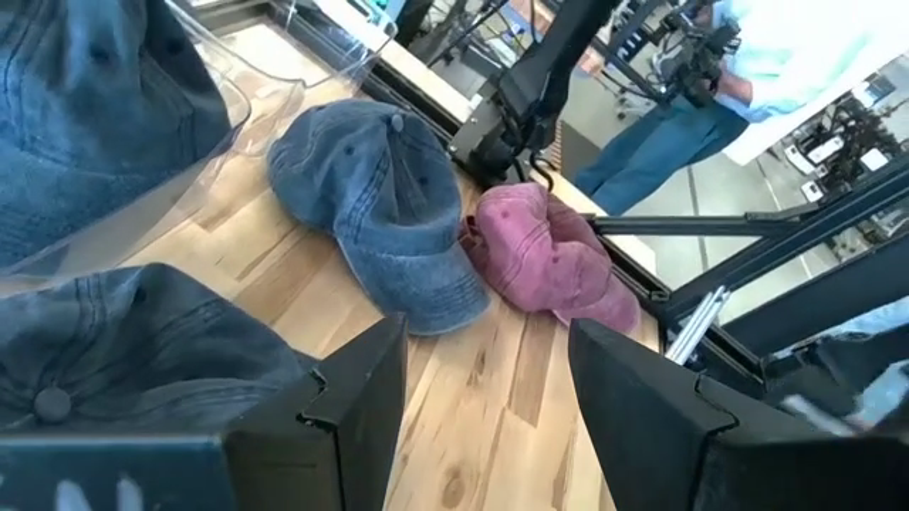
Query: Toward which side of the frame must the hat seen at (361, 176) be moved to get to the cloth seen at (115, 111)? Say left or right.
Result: left
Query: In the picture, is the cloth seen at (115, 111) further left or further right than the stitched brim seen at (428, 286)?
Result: left
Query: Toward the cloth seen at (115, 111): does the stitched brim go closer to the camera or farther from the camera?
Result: closer
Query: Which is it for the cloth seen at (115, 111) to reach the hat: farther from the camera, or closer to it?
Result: farther
